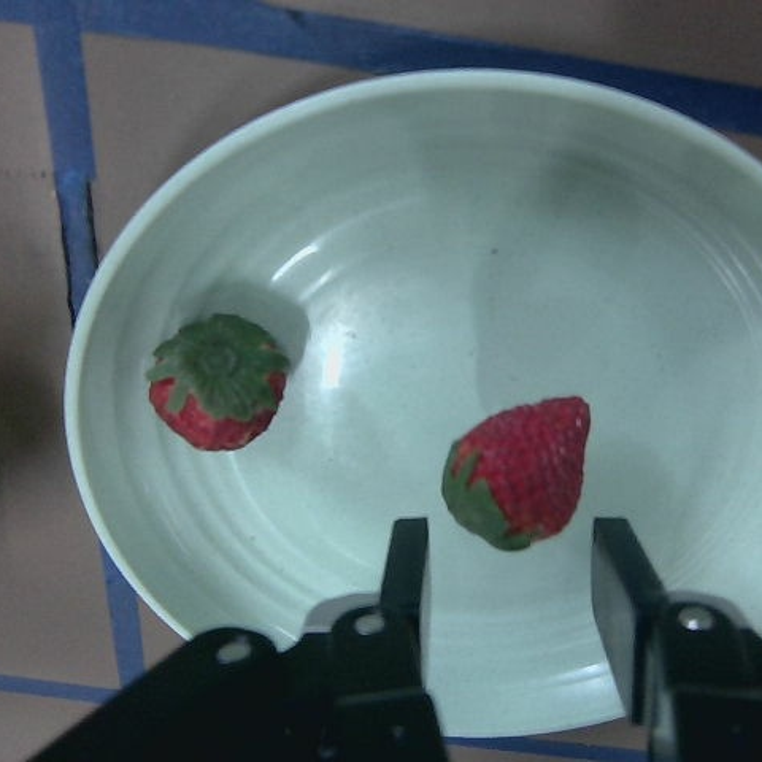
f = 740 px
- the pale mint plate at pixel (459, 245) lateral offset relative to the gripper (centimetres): 1.2 left
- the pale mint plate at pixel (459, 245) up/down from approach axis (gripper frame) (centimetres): 6.5 up
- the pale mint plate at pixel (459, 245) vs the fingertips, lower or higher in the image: higher
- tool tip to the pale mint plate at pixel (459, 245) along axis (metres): 0.027
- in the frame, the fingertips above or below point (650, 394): below
